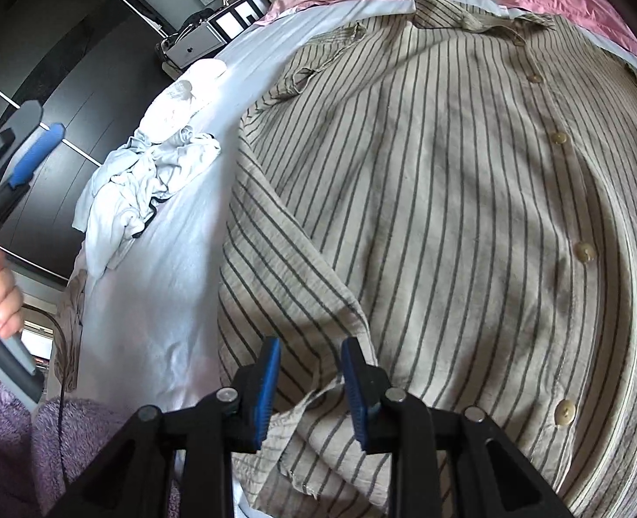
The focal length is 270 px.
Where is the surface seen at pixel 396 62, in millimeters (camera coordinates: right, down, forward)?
(93, -235, 252)

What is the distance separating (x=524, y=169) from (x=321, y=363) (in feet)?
0.629

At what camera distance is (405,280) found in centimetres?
15.6

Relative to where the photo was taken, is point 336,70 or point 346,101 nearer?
point 346,101

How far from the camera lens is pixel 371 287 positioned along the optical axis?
0.163 m

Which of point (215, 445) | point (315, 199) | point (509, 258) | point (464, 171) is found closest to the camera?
point (215, 445)

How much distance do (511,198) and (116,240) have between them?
18.60 inches

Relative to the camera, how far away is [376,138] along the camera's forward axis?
8.18 inches

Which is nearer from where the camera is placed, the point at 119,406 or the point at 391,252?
the point at 391,252

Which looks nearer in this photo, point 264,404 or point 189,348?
point 264,404

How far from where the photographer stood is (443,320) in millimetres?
142

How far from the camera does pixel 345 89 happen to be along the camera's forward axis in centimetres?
26.4

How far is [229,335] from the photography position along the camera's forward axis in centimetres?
18.8

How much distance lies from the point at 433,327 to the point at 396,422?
0.089 m

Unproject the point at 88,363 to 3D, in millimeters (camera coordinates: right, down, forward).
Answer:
(-385, 167, 307)

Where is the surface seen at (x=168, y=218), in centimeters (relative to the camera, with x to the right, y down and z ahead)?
(-20.0, -5.7, 32.2)

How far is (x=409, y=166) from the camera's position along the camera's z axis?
7.14 inches

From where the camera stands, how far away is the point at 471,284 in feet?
0.462

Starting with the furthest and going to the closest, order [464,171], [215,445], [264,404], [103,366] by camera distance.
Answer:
[103,366] > [464,171] > [264,404] > [215,445]

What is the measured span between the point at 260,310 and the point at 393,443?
0.444 ft

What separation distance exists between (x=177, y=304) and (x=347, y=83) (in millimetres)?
310

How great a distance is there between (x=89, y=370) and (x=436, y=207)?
518mm

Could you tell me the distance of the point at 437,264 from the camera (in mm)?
152
